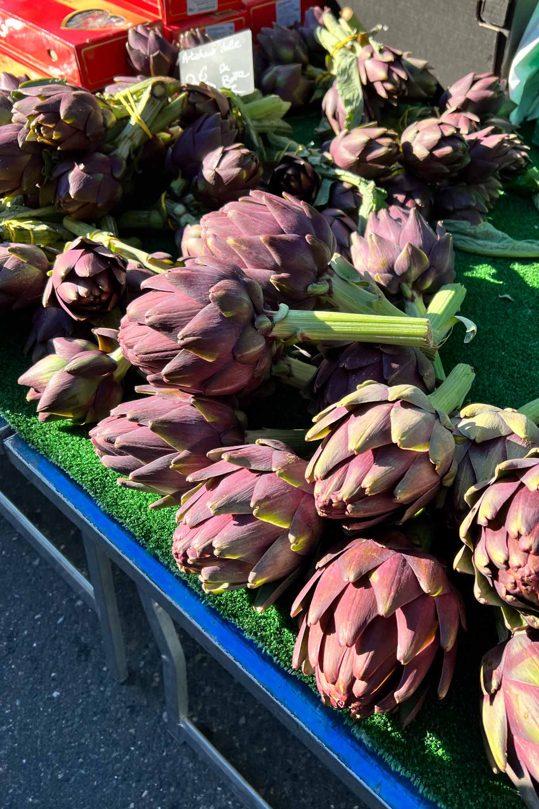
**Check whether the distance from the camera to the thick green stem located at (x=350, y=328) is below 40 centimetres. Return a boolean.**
False

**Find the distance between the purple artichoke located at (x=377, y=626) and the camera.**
55.1 centimetres.

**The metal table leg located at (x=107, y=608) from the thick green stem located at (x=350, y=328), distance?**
35.2 centimetres.

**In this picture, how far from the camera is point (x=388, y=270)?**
71.1 centimetres.

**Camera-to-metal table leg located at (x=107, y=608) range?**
82.5 centimetres.

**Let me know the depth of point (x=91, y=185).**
79.9 centimetres.

